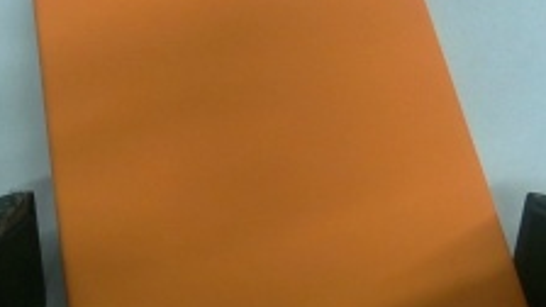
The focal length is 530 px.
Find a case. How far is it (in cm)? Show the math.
Pixel: (274, 183)
Endpoints: (60, 222), (481, 170)
Size in the image = √((481 - 60)² + (222 - 170)²) = 424 px
Physical size ≈ 6.8 cm
Distance = focal length × physical size / size in the image = 530 × 6.8 / 424 = 8.5 cm
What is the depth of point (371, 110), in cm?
8.7
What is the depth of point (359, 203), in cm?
8.4
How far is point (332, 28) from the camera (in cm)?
9.0
